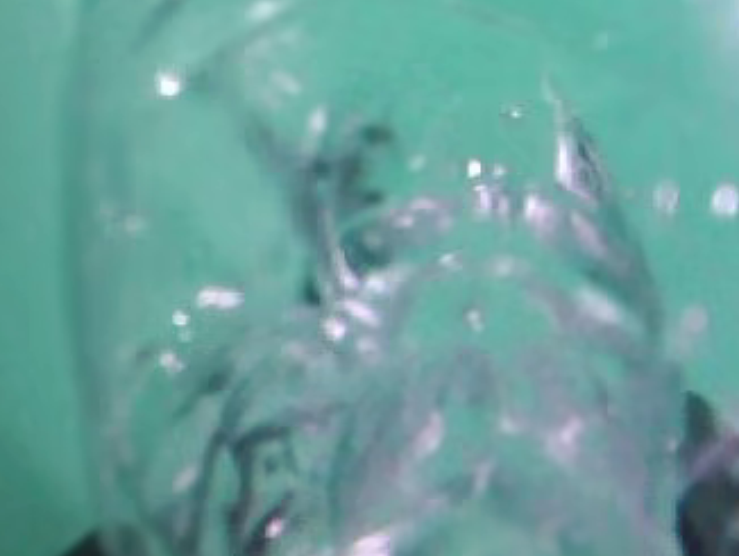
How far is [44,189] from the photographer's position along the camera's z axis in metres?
0.23

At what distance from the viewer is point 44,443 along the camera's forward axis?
0.21 meters

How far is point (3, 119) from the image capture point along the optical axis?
0.768 ft

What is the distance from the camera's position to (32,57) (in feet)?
0.79

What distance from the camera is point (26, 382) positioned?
0.710 ft

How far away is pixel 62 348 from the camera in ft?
0.73
